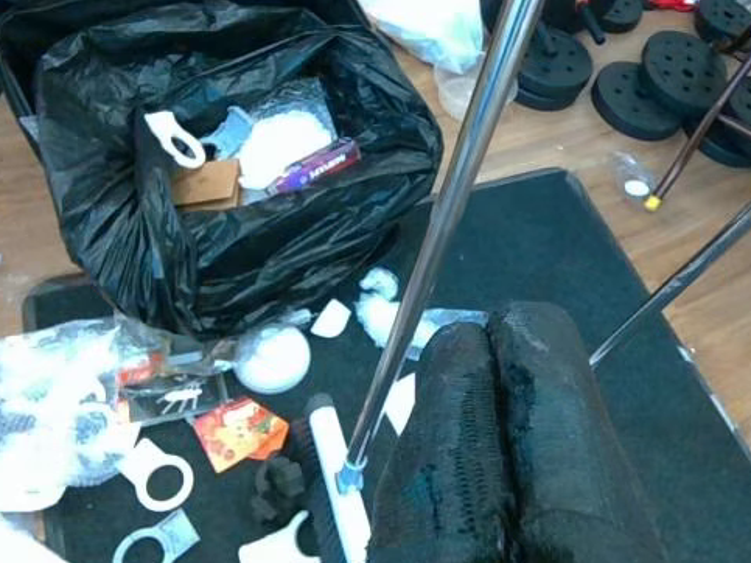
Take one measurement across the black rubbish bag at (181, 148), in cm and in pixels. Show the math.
Real size: about 43.5 cm
Opposite edges: (53, 198), (397, 66)
Size in pixels = sqrt((397 - 53)^2 + (198 - 66)^2) = 368 px
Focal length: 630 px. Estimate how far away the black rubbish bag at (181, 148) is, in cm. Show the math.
Depth = focal length * real size / size in pixels = 630 * 43.5 / 368 = 74.5 cm
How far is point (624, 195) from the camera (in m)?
1.15
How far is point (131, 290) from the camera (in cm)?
63.8
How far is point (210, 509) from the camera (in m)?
0.69
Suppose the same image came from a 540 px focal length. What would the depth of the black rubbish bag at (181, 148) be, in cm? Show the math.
Depth = focal length * real size / size in pixels = 540 * 43.5 / 368 = 63.8 cm
